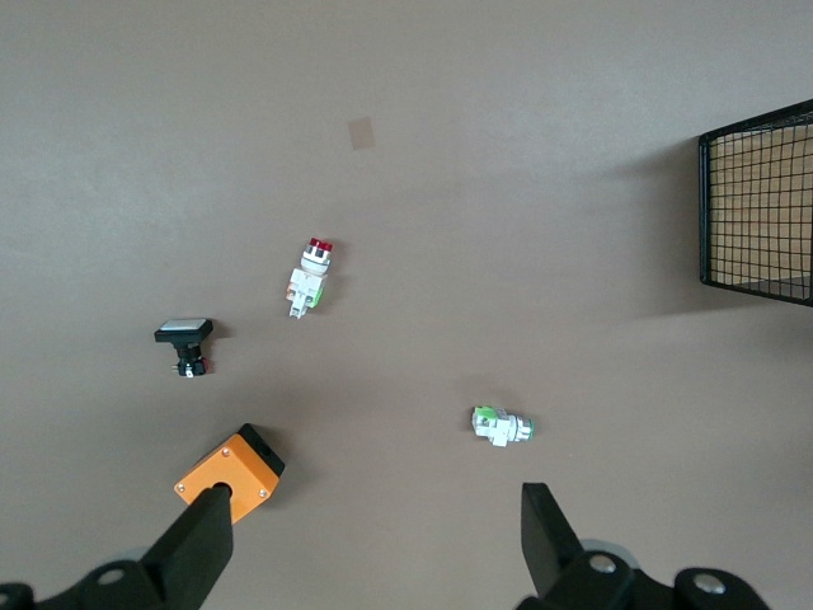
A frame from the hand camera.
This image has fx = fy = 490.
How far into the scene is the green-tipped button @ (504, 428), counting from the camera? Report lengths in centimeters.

53.1 cm

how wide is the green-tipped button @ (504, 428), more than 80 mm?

no

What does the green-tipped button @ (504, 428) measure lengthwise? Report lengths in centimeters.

7.0 cm

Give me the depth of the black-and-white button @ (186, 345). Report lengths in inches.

20.5 in

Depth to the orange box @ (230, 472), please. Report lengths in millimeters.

507 mm

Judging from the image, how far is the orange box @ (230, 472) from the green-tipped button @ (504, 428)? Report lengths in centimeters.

29.2 cm

